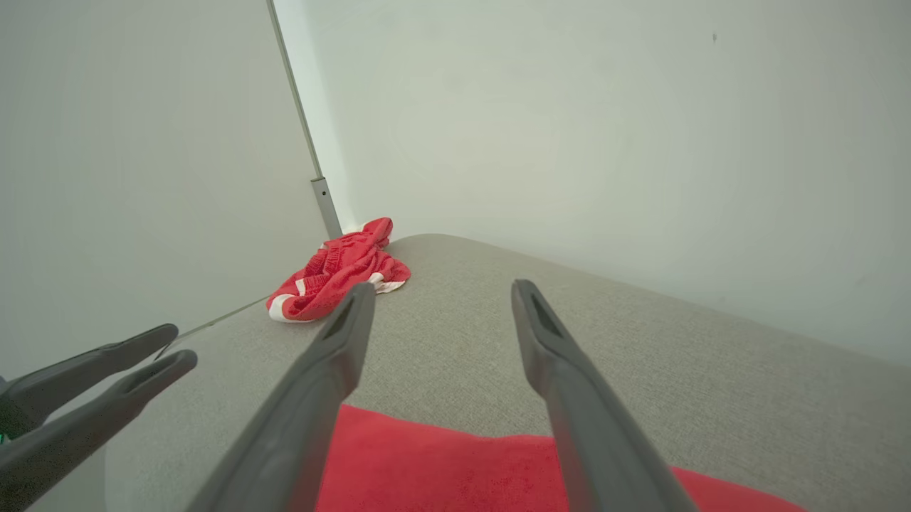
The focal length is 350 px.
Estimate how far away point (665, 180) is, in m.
0.465
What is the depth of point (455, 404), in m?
0.262
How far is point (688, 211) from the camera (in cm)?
45.9
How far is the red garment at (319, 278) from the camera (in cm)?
44.7
